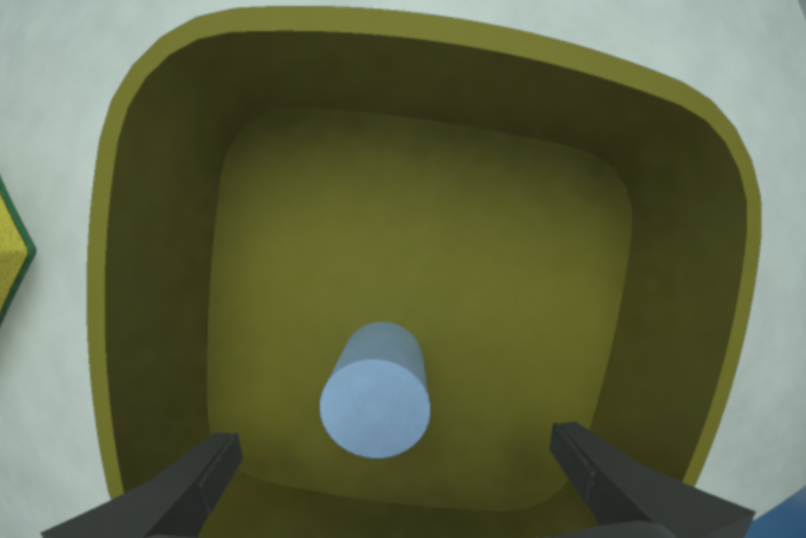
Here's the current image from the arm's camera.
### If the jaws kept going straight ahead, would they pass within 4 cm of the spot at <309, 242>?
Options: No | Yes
No

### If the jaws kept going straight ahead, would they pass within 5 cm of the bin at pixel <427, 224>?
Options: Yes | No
No

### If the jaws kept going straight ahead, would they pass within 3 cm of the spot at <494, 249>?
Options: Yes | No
No

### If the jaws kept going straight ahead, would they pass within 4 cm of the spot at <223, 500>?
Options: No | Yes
No

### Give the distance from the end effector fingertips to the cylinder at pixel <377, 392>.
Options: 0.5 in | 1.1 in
1.1 in

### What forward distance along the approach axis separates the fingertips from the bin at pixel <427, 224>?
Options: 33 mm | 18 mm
33 mm

